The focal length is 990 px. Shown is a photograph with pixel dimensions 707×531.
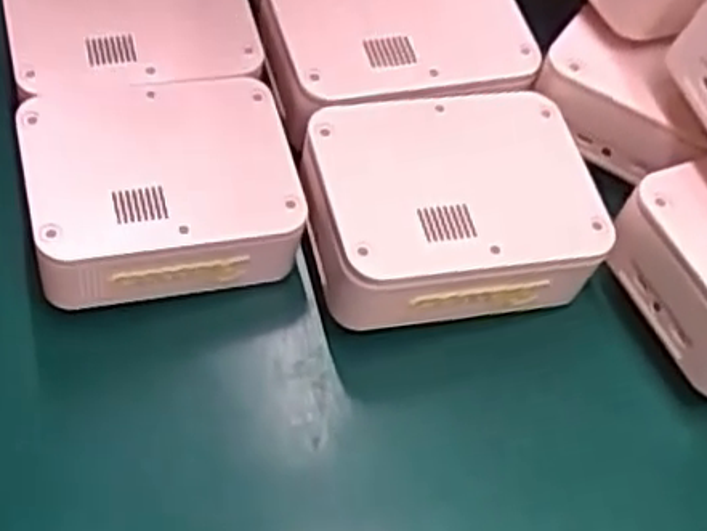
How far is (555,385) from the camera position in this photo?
0.48 m

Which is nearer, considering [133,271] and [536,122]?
[133,271]

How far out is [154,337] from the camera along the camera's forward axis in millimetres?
499

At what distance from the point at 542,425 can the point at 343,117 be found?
0.17 m

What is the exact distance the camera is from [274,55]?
50.8cm

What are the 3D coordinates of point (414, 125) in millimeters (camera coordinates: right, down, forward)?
(29, -68, 500)

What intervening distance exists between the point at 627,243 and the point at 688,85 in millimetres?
72

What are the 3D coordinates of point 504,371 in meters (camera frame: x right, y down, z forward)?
(0.071, 0.051, 0.484)

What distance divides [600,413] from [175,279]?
20.6cm

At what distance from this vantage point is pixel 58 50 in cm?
50.6

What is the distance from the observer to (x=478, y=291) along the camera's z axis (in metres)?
0.46

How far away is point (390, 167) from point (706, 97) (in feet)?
0.47

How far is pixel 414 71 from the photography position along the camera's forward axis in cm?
50.6

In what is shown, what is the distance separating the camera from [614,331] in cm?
48.7

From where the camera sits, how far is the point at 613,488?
0.45m

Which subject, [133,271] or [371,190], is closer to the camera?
[133,271]

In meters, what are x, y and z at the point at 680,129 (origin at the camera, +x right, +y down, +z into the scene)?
(0.149, -0.062, 0.486)

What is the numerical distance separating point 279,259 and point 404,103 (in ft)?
0.32

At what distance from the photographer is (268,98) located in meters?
0.50

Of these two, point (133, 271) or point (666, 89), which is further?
point (666, 89)

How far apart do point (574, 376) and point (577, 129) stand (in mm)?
128
